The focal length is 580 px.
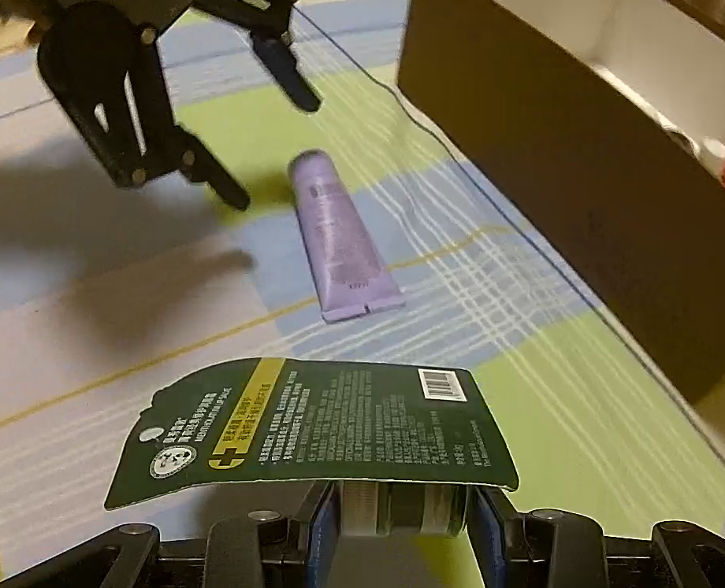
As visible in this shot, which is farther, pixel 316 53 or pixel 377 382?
pixel 316 53

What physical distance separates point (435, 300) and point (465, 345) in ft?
0.108

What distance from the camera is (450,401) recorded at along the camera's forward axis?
15.1 centimetres

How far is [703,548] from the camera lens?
2.71 inches

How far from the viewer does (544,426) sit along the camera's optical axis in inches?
10.78

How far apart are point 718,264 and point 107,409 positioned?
300mm

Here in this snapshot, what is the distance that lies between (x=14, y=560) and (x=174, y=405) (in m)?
0.140

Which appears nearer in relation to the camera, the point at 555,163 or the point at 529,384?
the point at 529,384

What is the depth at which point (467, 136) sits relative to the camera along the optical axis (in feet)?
1.315

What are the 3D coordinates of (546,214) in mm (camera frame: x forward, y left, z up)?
(355, -114, 51)

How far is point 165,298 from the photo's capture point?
0.993 ft

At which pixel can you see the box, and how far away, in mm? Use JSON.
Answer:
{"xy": [641, 212], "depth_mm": 284}

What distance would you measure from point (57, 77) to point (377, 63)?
1.075ft

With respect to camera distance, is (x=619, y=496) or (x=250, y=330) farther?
(x=250, y=330)

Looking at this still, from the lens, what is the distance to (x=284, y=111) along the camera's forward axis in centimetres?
42.5

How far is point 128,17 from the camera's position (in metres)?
0.226

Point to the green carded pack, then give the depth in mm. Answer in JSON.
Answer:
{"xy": [320, 424], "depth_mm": 138}

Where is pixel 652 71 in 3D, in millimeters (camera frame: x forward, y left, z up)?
(485, -270, 219)

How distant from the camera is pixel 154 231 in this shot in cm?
33.3
